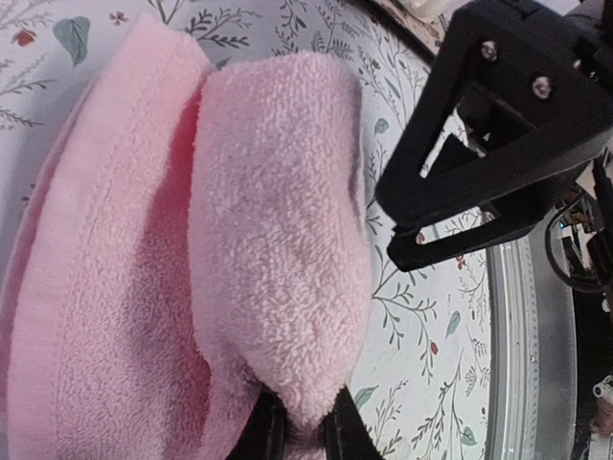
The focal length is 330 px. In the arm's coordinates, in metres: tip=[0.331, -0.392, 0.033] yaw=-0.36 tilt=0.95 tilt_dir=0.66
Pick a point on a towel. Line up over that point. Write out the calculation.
Towel: at (280, 263)
Going straight down, the gripper lands at: (304, 390)
Offset right in the image ≈ -0.018 m
Offset up in the image ≈ 0.037 m
Image right, in the arm's axes = (cos(yaw), sin(yaw)) = (cos(-0.36), sin(-0.36)) = (0.936, -0.352)
Image up, in the arm's axes = (-sin(yaw), cos(yaw)) = (0.352, 0.936)
Move = offset right * image right + offset up * image up = -0.018 * (0.936, -0.352) + 0.037 * (0.352, 0.936) = (-0.004, 0.041) m
Target = tip + move = (0.331, -0.392) + (-0.004, 0.041) = (0.327, -0.351) m
Length of the move = sqrt((-0.004)^2 + 0.041^2) = 0.041 m
Lined up to begin with (within 0.02 m)? 0.041 >= 0.02, so no
